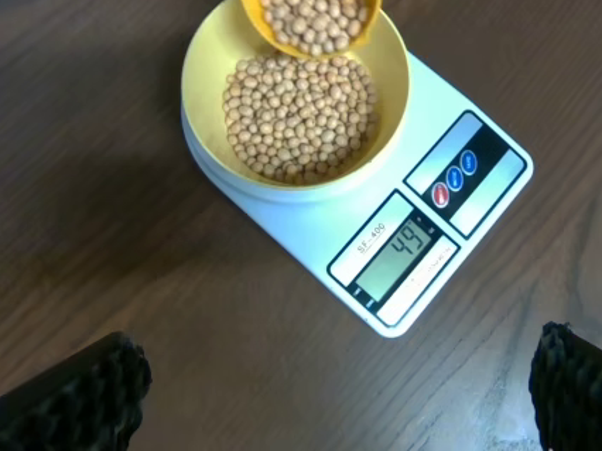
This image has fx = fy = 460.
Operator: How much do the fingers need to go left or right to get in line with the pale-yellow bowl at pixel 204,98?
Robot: 7.6 centimeters to the left
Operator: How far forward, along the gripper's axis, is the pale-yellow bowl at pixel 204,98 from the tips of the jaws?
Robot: Around 18.1 centimeters
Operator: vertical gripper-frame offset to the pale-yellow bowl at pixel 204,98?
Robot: 1.0 centimeters up
